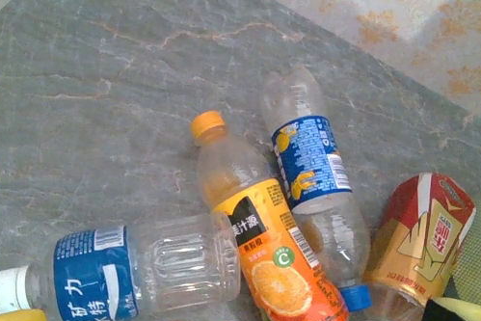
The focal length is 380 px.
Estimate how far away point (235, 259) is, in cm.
25.5
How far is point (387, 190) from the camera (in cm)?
42.4
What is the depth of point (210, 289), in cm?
25.5
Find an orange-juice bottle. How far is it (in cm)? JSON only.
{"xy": [303, 307], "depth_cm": 27.2}
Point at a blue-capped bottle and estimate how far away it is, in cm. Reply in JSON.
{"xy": [324, 206], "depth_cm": 32.3}
